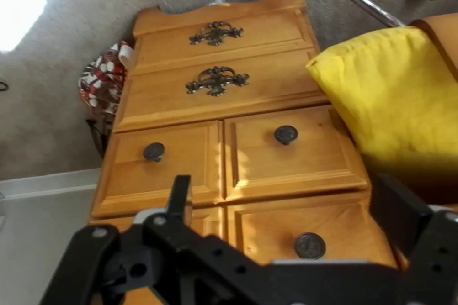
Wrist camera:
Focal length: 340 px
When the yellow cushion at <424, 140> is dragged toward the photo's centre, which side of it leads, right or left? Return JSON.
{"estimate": "left"}
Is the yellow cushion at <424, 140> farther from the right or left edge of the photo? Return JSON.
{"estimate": "left"}
